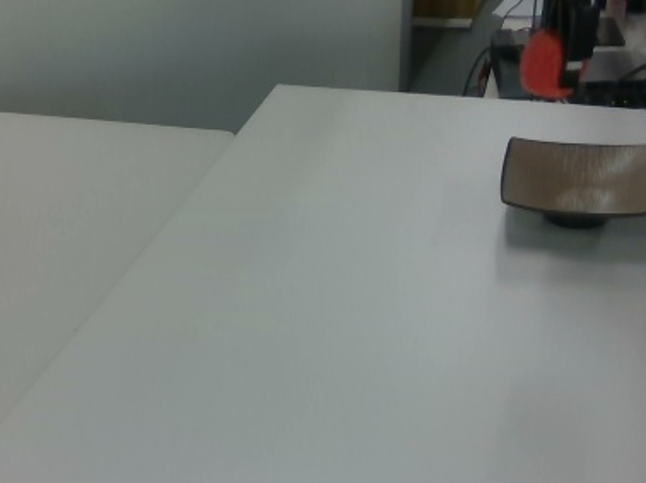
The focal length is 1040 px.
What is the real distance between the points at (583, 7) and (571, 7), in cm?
2.1
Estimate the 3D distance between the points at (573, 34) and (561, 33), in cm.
3.3
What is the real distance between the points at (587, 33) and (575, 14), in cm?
2.7
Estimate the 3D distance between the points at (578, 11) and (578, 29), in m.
0.021
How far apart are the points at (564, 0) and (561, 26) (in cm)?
2.9
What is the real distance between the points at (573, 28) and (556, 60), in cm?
12.6
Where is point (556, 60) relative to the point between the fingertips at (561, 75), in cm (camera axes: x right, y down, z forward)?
0.1, -2.6, 2.3
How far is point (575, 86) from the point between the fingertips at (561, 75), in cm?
4.0
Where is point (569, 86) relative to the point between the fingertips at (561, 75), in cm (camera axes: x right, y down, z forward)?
-0.3, 2.3, -3.9
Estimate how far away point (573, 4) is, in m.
1.181
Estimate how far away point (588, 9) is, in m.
1.160
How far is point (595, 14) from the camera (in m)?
1.160
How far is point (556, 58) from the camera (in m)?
1.295
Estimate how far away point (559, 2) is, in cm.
120.2
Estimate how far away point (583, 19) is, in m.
1.164
